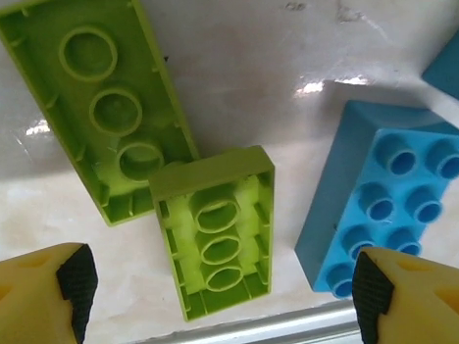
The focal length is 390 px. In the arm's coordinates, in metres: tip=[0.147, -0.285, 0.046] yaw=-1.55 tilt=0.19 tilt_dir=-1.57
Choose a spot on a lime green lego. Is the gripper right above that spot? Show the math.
Lime green lego: at (217, 231)
Spot straight below the gripper: (214, 227)
Error right in the picture: about 0.000 m
Error up in the picture: about -0.002 m
Picture right, in the arm's axes = (cos(yaw), sin(yaw)) = (cos(-1.55), sin(-1.55)) = (0.021, -1.000)
Picture up, in the arm's axes = (-sin(yaw), cos(yaw)) = (1.000, 0.021)
Move = error right * picture right + error up * picture up = 0.000 * (0.021, -1.000) + (-0.002) * (1.000, 0.021) = (-0.002, 0.000) m
Target = tip + move = (0.147, -0.285) + (-0.002, 0.000) = (0.145, -0.285) m
Length of the move = sqrt((-0.002)^2 + 0.000^2) = 0.002 m
Lined up (within 0.02 m)? 0.002 < 0.02, so yes
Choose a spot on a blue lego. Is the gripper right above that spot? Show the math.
Blue lego: at (383, 198)
Spot straight below the gripper: (214, 227)
Error right in the picture: about 0.048 m
Error up in the picture: about 0.005 m
Picture right, in the arm's axes = (cos(yaw), sin(yaw)) = (cos(-1.55), sin(-1.55)) = (0.021, -1.000)
Picture up, in the arm's axes = (-sin(yaw), cos(yaw)) = (1.000, 0.021)
Move = error right * picture right + error up * picture up = 0.048 * (0.021, -1.000) + 0.005 * (1.000, 0.021) = (0.006, -0.048) m
Target = tip + move = (0.147, -0.285) + (0.006, -0.048) = (0.153, -0.333) m
Length of the move = sqrt(0.006^2 + (-0.048)^2) = 0.048 m
Lined up (within 0.02 m)? 0.048 >= 0.02, so no
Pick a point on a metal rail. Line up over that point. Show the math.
Metal rail: at (255, 330)
Spot straight below the gripper: (214, 227)
Error right in the picture: about 0.020 m
Error up in the picture: about -0.077 m
Picture right, in the arm's axes = (cos(yaw), sin(yaw)) = (cos(-1.55), sin(-1.55)) = (0.021, -1.000)
Picture up, in the arm's axes = (-sin(yaw), cos(yaw)) = (1.000, 0.021)
Move = error right * picture right + error up * picture up = 0.020 * (0.021, -1.000) + (-0.077) * (1.000, 0.021) = (-0.077, -0.022) m
Target = tip + move = (0.147, -0.285) + (-0.077, -0.022) = (0.070, -0.307) m
Length of the move = sqrt((-0.077)^2 + (-0.022)^2) = 0.080 m
Lined up before moving (within 0.02 m)? 0.080 >= 0.02, so no
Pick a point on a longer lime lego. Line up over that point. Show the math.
Longer lime lego: at (93, 94)
Spot straight below the gripper: (214, 227)
Error right in the picture: about -0.029 m
Error up in the picture: about 0.036 m
Picture right, in the arm's axes = (cos(yaw), sin(yaw)) = (cos(-1.55), sin(-1.55)) = (0.021, -1.000)
Picture up, in the arm's axes = (-sin(yaw), cos(yaw)) = (1.000, 0.021)
Move = error right * picture right + error up * picture up = -0.029 * (0.021, -1.000) + 0.036 * (1.000, 0.021) = (0.035, 0.030) m
Target = tip + move = (0.147, -0.285) + (0.035, 0.030) = (0.182, -0.255) m
Length of the move = sqrt(0.035^2 + 0.030^2) = 0.046 m
Lined up before moving (within 0.02 m)? 0.046 >= 0.02, so no
